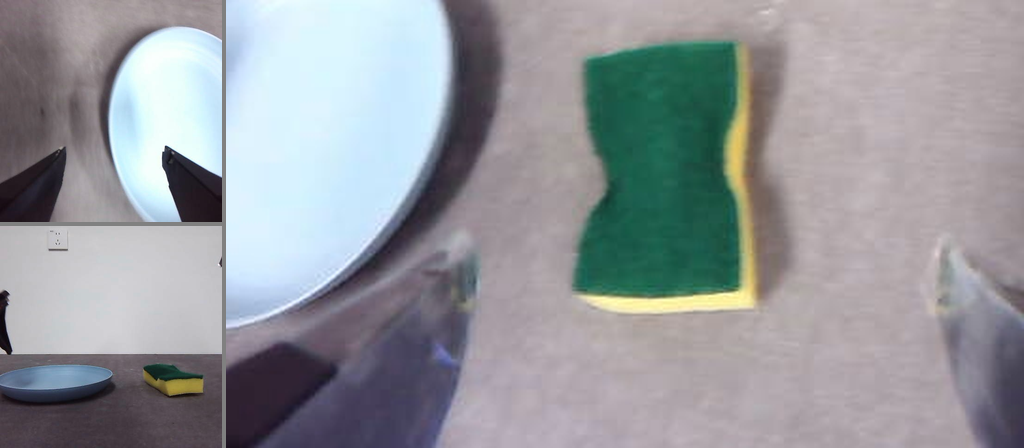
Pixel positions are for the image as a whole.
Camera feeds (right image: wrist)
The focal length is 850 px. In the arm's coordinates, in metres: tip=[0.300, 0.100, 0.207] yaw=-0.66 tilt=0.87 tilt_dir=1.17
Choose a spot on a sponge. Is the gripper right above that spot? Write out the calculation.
Sponge: at (665, 174)
Going straight down, the gripper lands at: (859, 412)
Error right in the image ≈ -0.063 m
Error up in the image ≈ 0.081 m
Image right, in the arm's axes = (cos(yaw), sin(yaw)) = (cos(-0.66), sin(-0.66)) = (0.790, -0.613)
Image up, in the arm's axes = (-sin(yaw), cos(yaw)) = (0.613, 0.790)
Move = error right × image right + error up × image up = -0.063 × (0.790, -0.613) + 0.081 × (0.613, 0.790) = (0.000, 0.103) m
Target = tip + move = (0.300, 0.100) + (0.000, 0.103) = (0.300, 0.203) m
Length of the move = √(0.000² + 0.103²) = 0.103 m
Lined up (within 0.02 m)? 0.103 ≥ 0.02, so no
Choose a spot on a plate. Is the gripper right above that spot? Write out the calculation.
Plate: at (274, 121)
Going straight down, the gripper lands at: (859, 412)
Error right in the image ≈ -0.279 m
Error up in the image ≈ 0.141 m
Image right, in the arm's axes = (cos(yaw), sin(yaw)) = (cos(-0.66), sin(-0.66)) = (0.790, -0.613)
Image up, in the arm's axes = (-sin(yaw), cos(yaw)) = (0.613, 0.790)
Move = error right × image right + error up × image up = -0.279 × (0.790, -0.613) + 0.141 × (0.613, 0.790) = (-0.134, 0.282) m
Target = tip + move = (0.300, 0.100) + (-0.134, 0.282) = (0.166, 0.382) m
Length of the move = √((-0.134)² + 0.282²) = 0.312 m
Lined up (within 0.02 m)? 0.312 ≥ 0.02, so no
